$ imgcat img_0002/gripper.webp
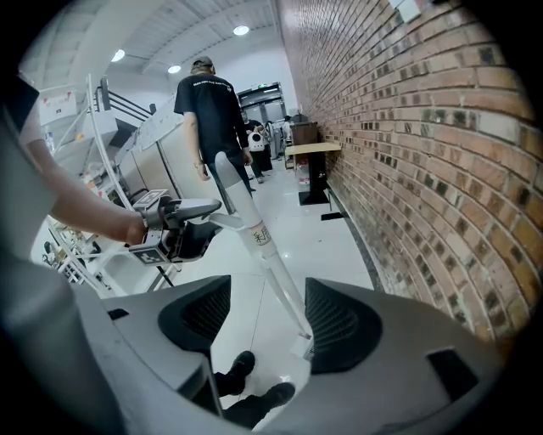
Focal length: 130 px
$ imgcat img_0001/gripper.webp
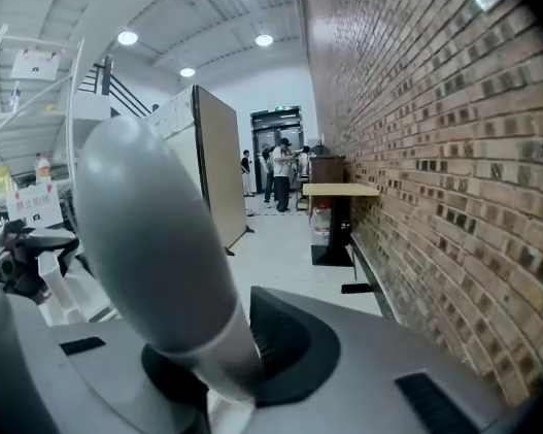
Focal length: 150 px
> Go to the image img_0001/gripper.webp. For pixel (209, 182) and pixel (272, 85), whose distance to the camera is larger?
My answer is pixel (272, 85).
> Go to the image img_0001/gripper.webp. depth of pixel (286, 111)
The camera is 491.6 cm from pixel (286, 111).
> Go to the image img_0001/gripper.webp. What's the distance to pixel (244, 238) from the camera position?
I'd say 204.7 cm.
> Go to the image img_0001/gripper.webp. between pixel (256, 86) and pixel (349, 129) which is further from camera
Pixel (256, 86) is further.
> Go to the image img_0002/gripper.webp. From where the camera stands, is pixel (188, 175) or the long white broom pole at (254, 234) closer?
The long white broom pole at (254, 234) is nearer the lens.
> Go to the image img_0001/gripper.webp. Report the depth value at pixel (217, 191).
Looks like 150.2 cm.
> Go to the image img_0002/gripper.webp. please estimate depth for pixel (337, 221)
Approximately 124.9 cm.
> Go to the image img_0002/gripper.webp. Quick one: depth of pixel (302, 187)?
I'd say 191.2 cm.
